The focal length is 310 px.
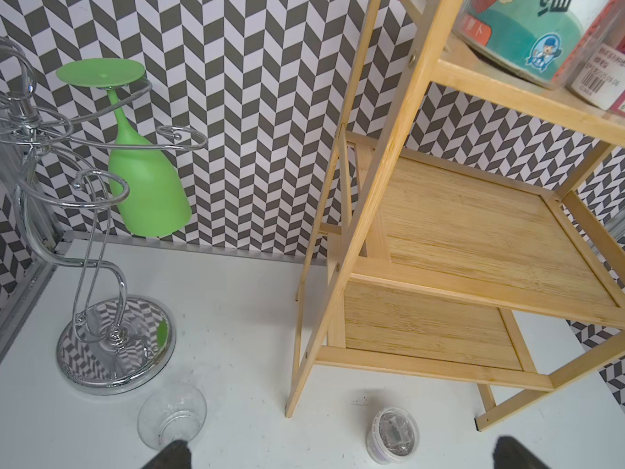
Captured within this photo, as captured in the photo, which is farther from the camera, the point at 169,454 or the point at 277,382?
the point at 277,382

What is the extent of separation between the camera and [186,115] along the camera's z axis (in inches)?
19.39

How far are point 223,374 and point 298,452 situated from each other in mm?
158

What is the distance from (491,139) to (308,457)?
1.941 ft

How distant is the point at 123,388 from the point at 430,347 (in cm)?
42.9

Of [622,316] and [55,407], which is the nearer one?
[622,316]

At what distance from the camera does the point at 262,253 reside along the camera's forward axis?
26.48 inches

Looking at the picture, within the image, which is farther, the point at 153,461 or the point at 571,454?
the point at 571,454

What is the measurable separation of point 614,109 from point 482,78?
0.116 m

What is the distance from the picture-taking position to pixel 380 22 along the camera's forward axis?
45.8 cm

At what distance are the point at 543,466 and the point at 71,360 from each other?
0.547 m

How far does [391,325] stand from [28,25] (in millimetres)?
567

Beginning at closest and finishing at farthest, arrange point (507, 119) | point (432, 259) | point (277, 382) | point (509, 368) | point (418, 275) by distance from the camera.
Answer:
point (418, 275) < point (432, 259) < point (509, 368) < point (277, 382) < point (507, 119)

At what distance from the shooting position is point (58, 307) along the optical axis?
19.62 inches

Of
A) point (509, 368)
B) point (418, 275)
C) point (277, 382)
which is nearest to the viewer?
point (418, 275)

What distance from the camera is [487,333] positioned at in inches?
16.64

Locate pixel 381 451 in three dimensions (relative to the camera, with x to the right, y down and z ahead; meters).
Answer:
(0.094, 0.279, 0.390)

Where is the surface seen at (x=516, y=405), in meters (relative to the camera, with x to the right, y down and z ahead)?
(0.306, 0.240, 0.425)

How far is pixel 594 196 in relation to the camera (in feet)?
2.220

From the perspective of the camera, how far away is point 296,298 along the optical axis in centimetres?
59.9

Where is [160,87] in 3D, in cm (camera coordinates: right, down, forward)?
(-21.2, -19.0, 46.8)

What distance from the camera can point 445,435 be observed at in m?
0.477

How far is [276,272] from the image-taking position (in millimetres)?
642
